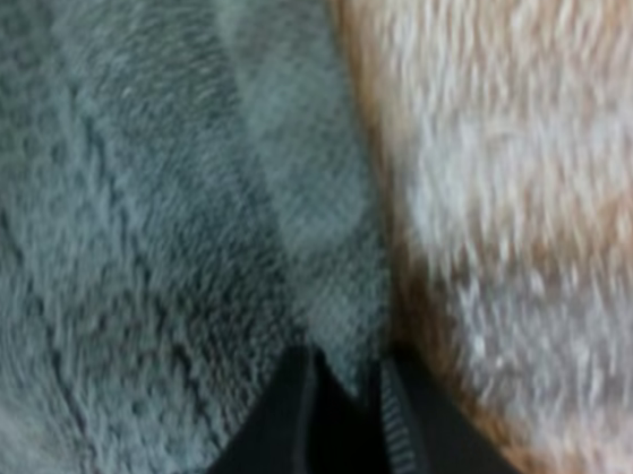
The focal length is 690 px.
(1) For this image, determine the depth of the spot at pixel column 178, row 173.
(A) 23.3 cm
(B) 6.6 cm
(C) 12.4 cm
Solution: C
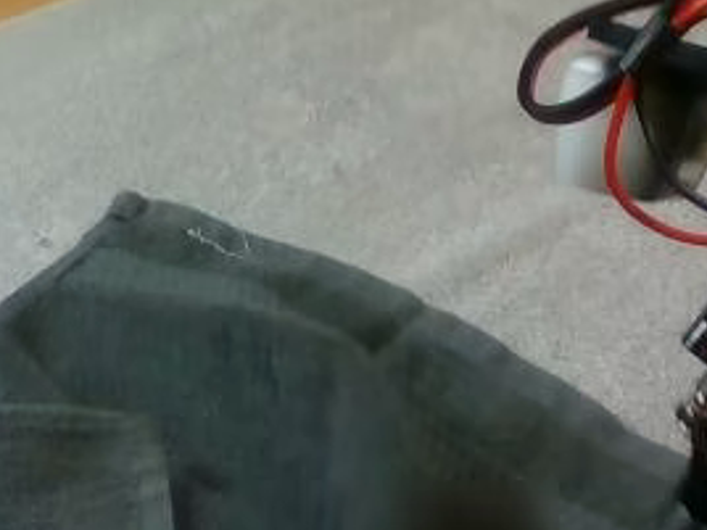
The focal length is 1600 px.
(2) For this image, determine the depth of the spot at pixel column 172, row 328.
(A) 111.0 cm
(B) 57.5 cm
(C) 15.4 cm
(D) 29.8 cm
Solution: B
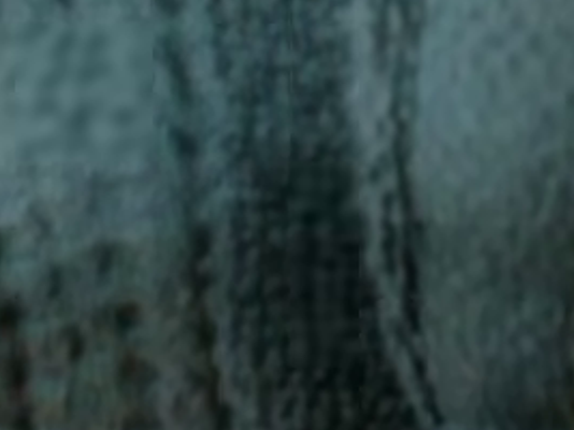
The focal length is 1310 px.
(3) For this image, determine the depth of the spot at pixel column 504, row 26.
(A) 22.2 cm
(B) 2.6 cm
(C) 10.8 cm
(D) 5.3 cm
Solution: C
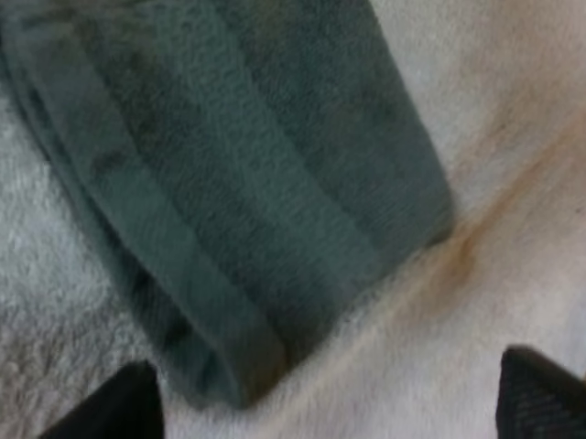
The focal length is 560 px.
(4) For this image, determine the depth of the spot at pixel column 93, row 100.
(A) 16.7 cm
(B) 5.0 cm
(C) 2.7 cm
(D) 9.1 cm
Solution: A
